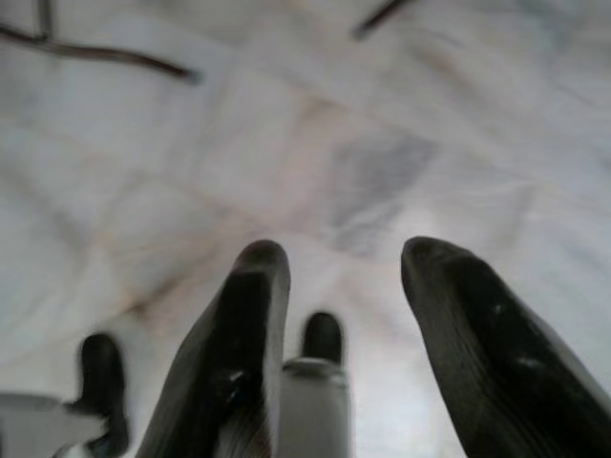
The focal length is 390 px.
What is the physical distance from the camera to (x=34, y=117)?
0.799m

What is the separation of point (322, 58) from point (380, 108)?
16.5cm

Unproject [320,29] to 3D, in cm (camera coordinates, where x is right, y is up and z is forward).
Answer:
(2.7, 41.6, 81.0)

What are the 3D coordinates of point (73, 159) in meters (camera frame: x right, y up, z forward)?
(-0.474, 0.136, 0.779)

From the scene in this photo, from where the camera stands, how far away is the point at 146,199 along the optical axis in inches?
29.42

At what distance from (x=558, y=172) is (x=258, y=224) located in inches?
23.24

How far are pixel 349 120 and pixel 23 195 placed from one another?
66.7cm

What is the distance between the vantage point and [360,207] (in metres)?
0.692

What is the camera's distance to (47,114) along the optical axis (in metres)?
0.800

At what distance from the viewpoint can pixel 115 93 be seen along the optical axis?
2.628 feet

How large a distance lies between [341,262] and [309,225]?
3.39 inches

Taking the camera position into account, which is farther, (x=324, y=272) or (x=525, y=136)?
(x=525, y=136)

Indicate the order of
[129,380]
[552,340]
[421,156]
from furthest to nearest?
[421,156], [129,380], [552,340]

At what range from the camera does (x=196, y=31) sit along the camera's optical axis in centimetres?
81.8

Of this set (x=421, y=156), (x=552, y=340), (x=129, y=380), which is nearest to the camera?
(x=552, y=340)

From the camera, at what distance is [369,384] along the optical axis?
61.3cm

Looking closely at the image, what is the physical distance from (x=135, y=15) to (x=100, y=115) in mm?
235

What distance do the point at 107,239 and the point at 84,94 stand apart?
0.323m

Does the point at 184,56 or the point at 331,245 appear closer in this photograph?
the point at 331,245

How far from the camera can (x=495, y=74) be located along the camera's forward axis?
78.4 cm

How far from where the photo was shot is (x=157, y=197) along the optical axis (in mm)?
747

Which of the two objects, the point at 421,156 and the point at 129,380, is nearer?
the point at 129,380

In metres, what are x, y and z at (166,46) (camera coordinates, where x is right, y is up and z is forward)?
(-0.299, 0.383, 0.814)
